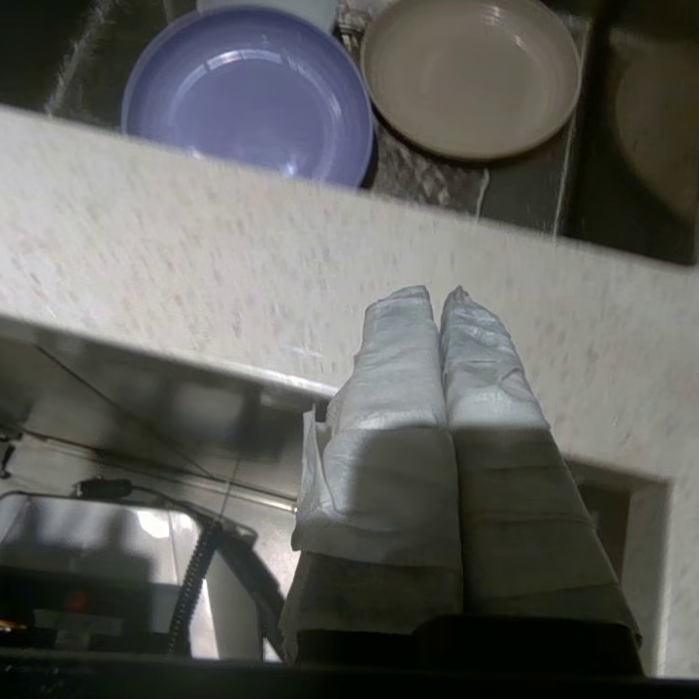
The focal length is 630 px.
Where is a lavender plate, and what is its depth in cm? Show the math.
Pixel: (249, 91)
Endpoints: (137, 61), (371, 113)
Span in pixels = sqrt((371 - 137)**2 + (113 - 61)**2) = 240 px
Real span ~ 18.6 cm
Depth = focal length * real span / span in pixels = 630 * 18.6 / 240 = 48.8 cm
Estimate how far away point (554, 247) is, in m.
0.288
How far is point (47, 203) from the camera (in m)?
0.282
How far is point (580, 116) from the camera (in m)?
0.568
